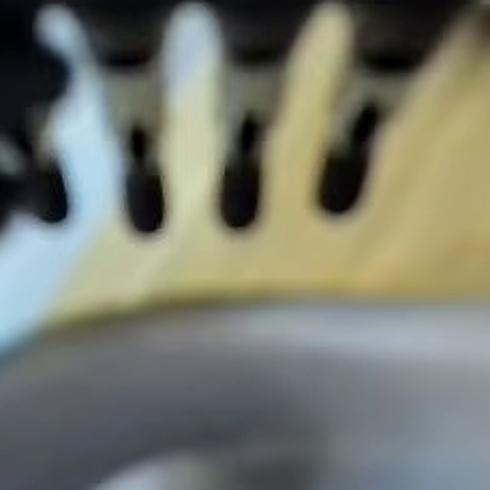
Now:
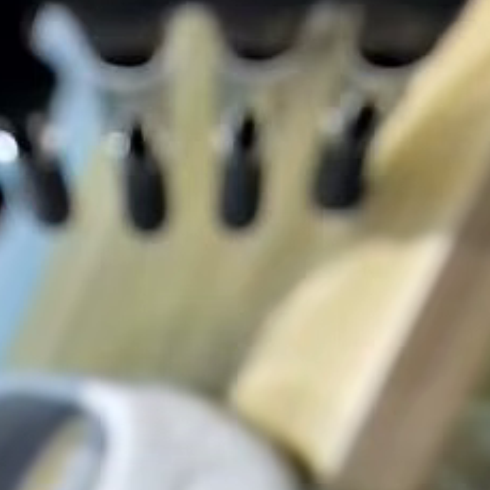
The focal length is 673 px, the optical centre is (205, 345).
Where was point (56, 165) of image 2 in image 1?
on the gripper
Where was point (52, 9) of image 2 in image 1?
on the gripper
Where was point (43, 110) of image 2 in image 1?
on the gripper
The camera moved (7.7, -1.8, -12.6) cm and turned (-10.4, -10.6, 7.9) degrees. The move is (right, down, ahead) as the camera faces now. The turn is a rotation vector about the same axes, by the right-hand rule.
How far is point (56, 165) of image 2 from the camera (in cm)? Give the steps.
Same point in image 1: it moves with the camera, so can't triangulate
Estimated depth ≈ 13.4 cm
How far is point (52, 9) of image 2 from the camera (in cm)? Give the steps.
Same point in image 1: it moves with the camera, so can't triangulate
Estimated depth ≈ 7.2 cm
